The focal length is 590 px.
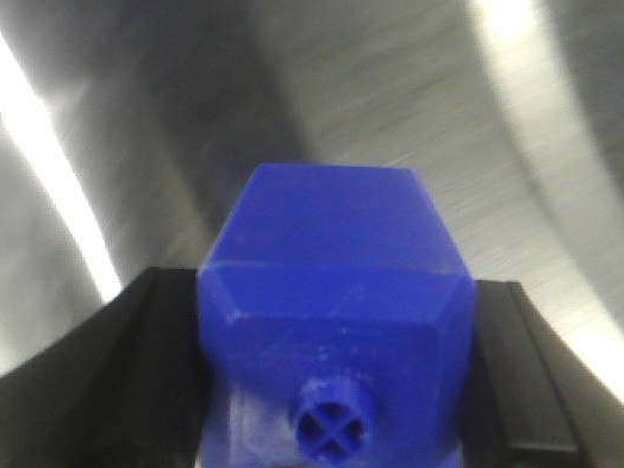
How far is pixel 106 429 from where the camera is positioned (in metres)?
0.072

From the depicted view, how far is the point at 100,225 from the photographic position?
0.239m

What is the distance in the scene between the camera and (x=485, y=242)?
25.1 cm

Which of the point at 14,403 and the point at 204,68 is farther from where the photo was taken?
the point at 204,68

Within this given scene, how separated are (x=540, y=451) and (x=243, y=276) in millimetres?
45

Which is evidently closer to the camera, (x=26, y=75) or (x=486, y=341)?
(x=486, y=341)

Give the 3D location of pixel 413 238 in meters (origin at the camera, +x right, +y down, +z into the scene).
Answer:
(0.017, 0.001, 0.098)

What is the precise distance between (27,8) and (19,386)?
191 mm

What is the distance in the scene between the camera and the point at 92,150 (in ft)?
0.759

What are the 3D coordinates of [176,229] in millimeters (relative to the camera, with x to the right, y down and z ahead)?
(-56, -2, 242)

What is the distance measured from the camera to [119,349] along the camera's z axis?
0.083 meters

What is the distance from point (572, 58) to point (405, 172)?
16.2 cm

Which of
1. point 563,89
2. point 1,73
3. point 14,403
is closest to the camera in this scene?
point 14,403

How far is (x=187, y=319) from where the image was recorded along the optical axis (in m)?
0.092

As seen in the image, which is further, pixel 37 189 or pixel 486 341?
pixel 37 189

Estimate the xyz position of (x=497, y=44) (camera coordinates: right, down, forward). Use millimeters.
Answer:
(80, -82, 250)

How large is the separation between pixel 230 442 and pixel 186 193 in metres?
0.157

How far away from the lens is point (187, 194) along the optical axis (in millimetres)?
241

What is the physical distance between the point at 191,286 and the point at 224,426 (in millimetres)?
23

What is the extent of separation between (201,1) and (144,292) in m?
0.167

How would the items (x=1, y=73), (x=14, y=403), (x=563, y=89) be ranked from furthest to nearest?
(x=563, y=89) > (x=1, y=73) > (x=14, y=403)

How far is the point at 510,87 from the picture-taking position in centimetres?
25.1

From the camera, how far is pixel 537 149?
253 millimetres
